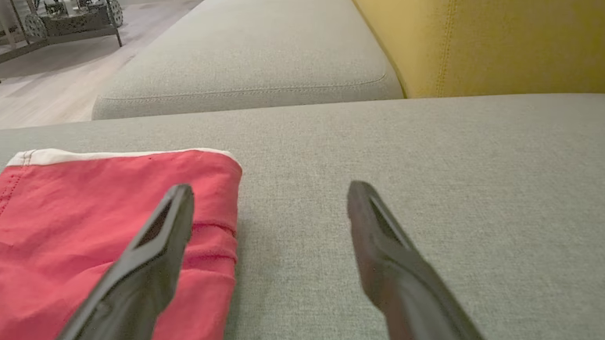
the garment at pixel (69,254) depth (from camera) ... 199 millimetres
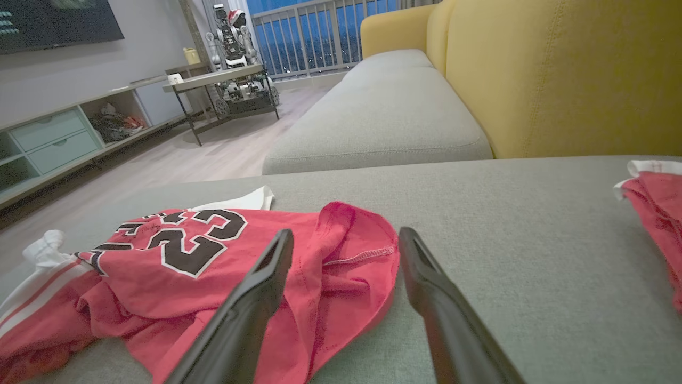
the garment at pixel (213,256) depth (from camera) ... 217 millimetres
